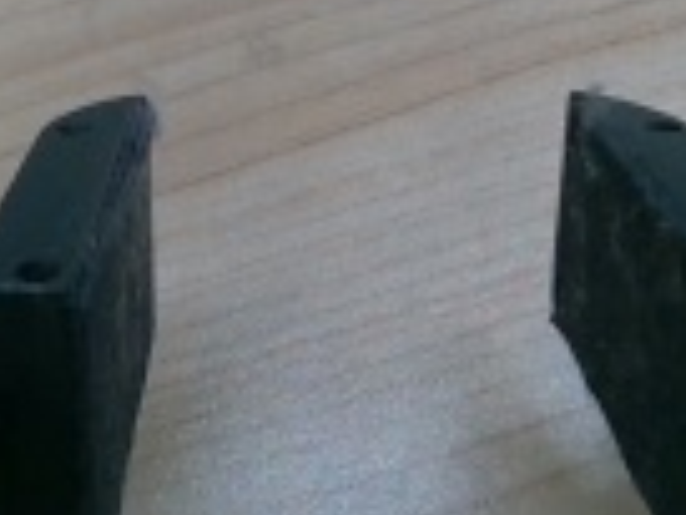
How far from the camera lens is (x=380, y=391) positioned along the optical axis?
4.94 inches

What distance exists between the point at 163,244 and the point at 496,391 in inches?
1.66

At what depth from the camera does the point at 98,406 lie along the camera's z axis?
3.10 inches

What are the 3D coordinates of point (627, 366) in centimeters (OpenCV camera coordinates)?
(2.3, 0.8, 9.2)

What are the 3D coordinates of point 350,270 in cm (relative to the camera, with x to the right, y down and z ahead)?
(0.1, 0.1, 13.2)

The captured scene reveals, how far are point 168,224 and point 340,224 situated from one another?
21 mm

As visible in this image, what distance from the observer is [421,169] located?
139 mm

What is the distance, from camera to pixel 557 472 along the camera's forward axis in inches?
4.84

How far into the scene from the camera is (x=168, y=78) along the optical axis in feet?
0.469

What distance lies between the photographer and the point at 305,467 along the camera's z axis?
12.1 centimetres

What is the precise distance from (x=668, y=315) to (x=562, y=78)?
0.069m

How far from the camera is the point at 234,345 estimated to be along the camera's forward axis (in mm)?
127

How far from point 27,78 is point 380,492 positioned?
70 mm

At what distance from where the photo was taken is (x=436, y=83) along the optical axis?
14.5 centimetres

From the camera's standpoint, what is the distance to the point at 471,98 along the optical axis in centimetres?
14.4

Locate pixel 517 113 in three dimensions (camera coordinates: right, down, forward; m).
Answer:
(0.022, -0.019, 0.143)
